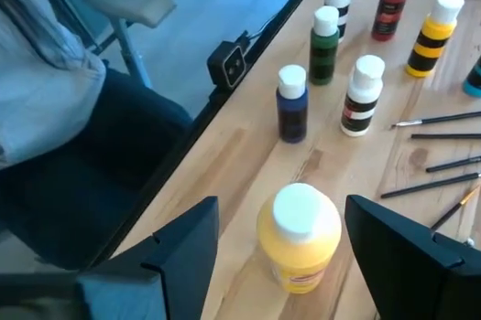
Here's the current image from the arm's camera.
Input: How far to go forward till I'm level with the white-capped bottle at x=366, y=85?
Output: 19.7 cm.
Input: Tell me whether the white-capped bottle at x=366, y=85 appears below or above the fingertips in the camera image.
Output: Above.
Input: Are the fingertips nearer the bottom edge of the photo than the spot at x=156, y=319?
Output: No.
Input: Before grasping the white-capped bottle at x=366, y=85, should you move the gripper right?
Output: Yes.
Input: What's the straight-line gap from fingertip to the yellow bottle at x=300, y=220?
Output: 4.1 cm.
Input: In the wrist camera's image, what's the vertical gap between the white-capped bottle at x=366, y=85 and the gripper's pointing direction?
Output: 1.8 cm up.
